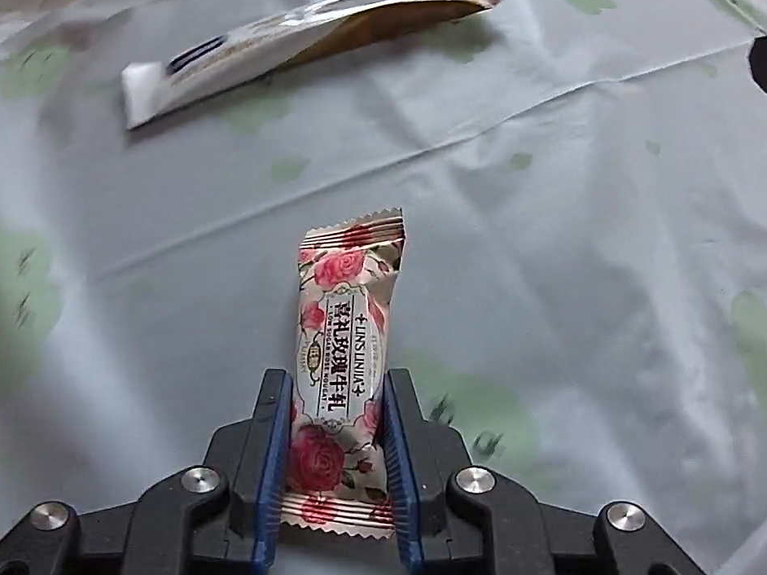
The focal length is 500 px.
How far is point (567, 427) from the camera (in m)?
0.117
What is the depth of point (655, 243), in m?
0.142
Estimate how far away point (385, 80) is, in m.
0.194
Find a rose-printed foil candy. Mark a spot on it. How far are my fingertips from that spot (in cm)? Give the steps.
Where the fingertips would meet: pixel (331, 382), depth ≈ 13.1 cm
Rose-printed foil candy: pixel (348, 265), depth ≈ 12.9 cm
Forward = object depth - fingertip depth = 12.9 - 13.1 = -0.2 cm
Right of the fingertips ≈ 0.4 cm
Down from the fingertips ≈ -3.1 cm
Straight-line distance = √(forward² + right² + down²) = √((-0.2)² + 0.4² + (-3.1)²) = 3.1 cm
